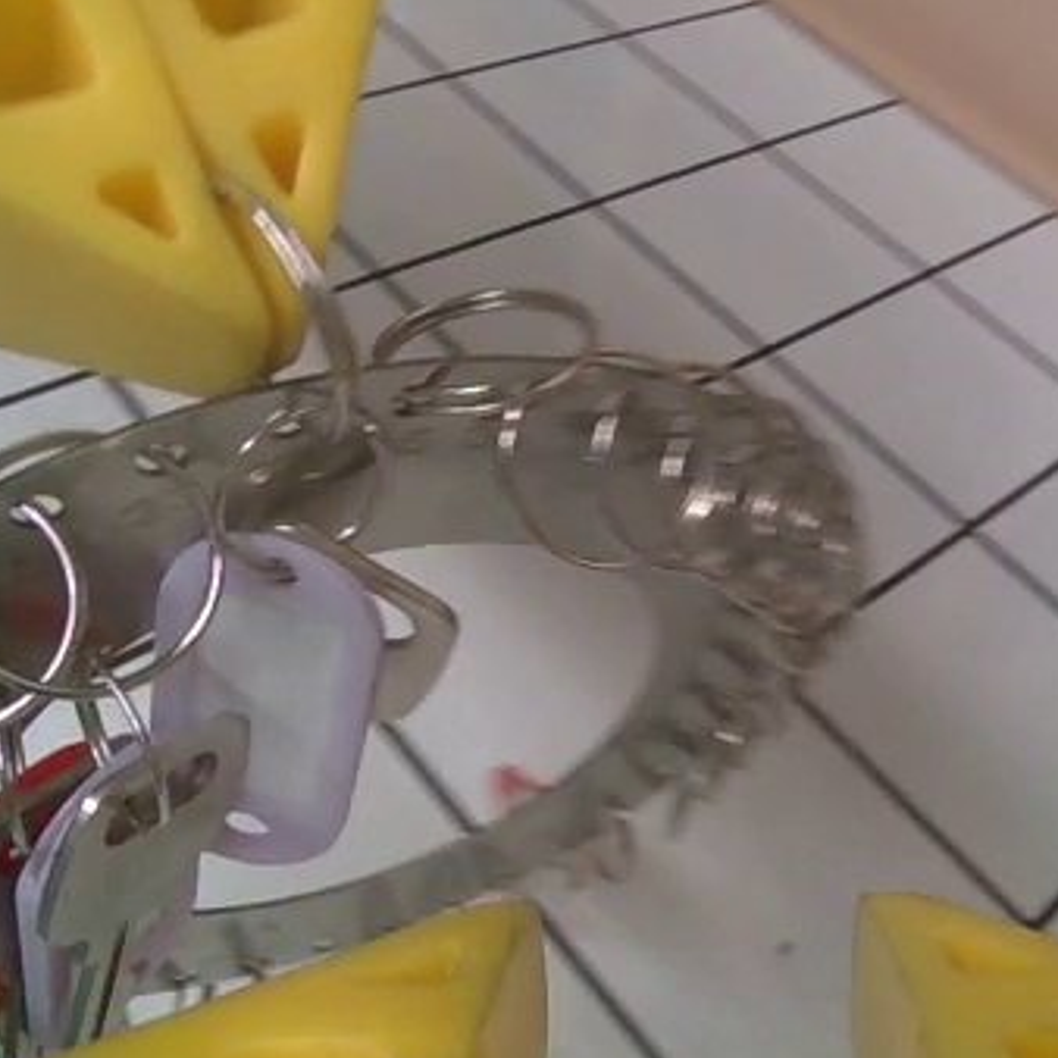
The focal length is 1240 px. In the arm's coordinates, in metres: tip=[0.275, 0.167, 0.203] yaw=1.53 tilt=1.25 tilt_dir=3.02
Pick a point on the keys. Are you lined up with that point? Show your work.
Keys: pixel (145, 840)
Where the gripper would land if lowered straight down: below the image
Gap right in the image ≈ -0.049 m
Gap up in the image ≈ 0.021 m
Image right, in the arm's axes = (cos(yaw), sin(yaw)) = (cos(1.53), sin(1.53)) = (0.041, 0.999)
Image up, in the arm's axes = (-sin(yaw), cos(yaw)) = (-0.999, 0.041)
Move = gap right × image right + gap up × image up = -0.049 × (0.041, 0.999) + 0.021 × (-0.999, 0.041) = (-0.023, -0.048) m
Goal = tip + move = (0.275, 0.167) + (-0.023, -0.048) = (0.252, 0.119) m
Length of the move = √((-0.023)² + (-0.048)²) = 0.053 m
Lined up (within 0.02 m)? 0.053 ≥ 0.02, so no
